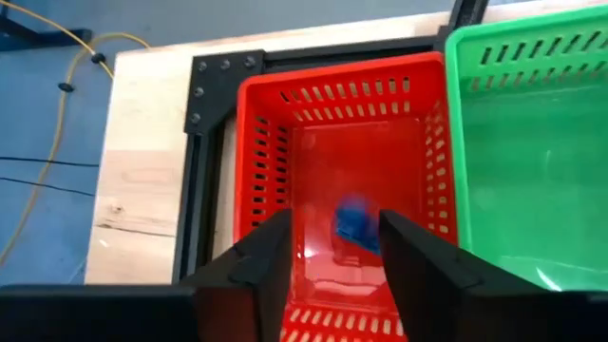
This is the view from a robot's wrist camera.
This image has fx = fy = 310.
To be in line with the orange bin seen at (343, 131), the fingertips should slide 0.6 inches right.
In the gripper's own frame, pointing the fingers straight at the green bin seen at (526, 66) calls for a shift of 4.0 inches right and 2.1 inches up.
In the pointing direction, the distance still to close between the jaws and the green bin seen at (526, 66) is 2.7 inches.
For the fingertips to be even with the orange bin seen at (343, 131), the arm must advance 4.4 inches.
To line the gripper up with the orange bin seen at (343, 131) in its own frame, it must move 0.4 inches up.
